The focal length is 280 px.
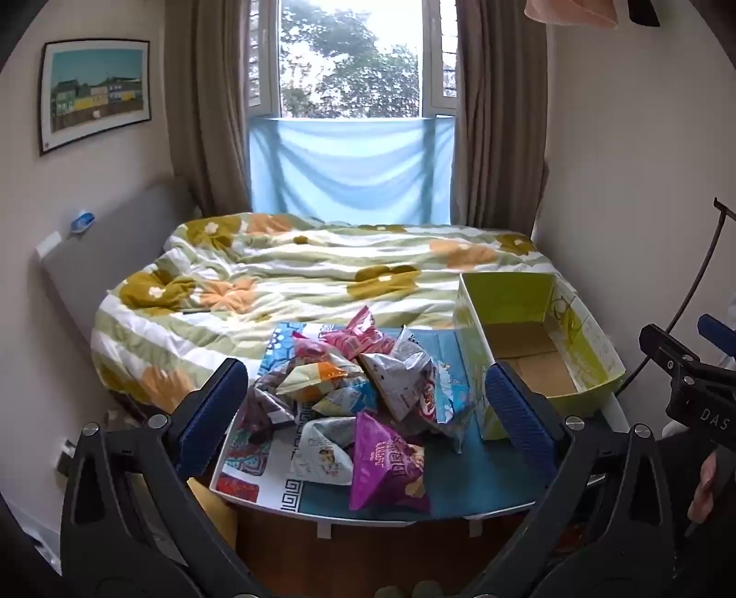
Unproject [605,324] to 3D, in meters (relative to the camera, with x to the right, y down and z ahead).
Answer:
(0.963, 0.169, 0.829)

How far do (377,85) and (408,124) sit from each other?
0.958 ft

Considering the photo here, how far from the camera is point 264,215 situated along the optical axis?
1413 millimetres

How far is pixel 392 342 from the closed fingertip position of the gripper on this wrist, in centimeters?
40.3

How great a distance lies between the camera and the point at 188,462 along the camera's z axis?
64mm

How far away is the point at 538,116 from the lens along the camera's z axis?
1.099 m

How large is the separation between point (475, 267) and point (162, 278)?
1319 mm

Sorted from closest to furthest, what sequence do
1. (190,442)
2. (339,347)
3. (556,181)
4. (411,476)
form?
(190,442), (411,476), (339,347), (556,181)

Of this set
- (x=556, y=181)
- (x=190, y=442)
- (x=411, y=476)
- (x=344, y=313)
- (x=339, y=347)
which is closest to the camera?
(x=190, y=442)

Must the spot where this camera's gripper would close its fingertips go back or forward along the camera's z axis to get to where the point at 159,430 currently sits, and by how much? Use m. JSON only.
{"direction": "back", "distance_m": 0.068}

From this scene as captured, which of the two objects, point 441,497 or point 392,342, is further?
point 392,342

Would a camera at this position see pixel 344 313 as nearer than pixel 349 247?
Yes

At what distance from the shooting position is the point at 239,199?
4.508ft

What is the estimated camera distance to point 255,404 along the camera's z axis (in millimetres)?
375

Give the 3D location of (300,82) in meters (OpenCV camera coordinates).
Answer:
(-0.375, -1.127, 1.266)

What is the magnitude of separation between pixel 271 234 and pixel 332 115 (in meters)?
0.751

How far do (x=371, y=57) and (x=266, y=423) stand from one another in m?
1.687

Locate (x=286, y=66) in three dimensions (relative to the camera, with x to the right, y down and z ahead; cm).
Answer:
(-45.7, -123.1, 121.0)

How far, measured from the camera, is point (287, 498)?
30.2 cm

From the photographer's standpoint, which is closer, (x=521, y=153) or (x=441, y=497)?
(x=441, y=497)

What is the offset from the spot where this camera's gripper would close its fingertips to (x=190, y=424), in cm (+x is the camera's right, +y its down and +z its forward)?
(-5.8, 1.2, -5.9)

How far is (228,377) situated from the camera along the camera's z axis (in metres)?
0.101

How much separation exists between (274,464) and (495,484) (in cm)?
33.3

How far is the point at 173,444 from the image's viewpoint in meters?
0.062

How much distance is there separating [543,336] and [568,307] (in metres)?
0.092

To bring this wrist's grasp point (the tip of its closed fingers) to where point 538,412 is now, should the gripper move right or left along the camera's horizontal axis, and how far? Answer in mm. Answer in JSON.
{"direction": "right", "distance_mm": 61}

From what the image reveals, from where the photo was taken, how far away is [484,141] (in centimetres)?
123.8
